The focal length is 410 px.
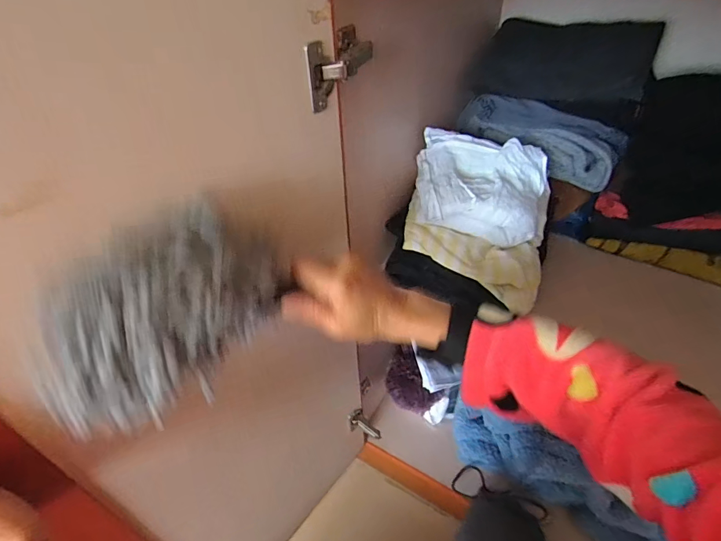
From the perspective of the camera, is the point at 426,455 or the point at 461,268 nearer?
the point at 461,268

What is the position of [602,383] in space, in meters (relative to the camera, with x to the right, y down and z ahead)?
(0.199, 0.093, 0.336)

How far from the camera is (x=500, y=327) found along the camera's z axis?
371 millimetres

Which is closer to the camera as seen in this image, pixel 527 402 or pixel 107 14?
pixel 107 14

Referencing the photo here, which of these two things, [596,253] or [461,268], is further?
[596,253]

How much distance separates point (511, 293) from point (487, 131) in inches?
13.08

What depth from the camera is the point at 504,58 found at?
797mm

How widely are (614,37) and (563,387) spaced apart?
0.626 meters

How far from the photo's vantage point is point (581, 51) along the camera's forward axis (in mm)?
709

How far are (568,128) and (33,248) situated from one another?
0.718 metres

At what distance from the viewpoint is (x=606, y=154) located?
659 mm

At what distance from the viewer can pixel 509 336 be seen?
362 millimetres

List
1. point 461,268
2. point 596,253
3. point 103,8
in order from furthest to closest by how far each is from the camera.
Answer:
1. point 596,253
2. point 461,268
3. point 103,8

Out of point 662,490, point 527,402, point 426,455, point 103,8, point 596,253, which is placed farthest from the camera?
point 426,455

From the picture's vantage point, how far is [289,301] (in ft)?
1.172

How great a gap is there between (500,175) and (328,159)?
31.1 centimetres

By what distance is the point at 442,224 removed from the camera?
1.946 ft

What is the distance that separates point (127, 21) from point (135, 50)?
0.021m

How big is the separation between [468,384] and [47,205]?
0.368 meters

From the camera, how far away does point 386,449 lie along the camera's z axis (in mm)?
957

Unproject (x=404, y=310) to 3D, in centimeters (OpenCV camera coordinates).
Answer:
(4.3, 3.9, 39.5)

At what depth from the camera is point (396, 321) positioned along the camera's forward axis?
393mm

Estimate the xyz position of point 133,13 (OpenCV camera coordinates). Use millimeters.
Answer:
(-177, -200, 315)
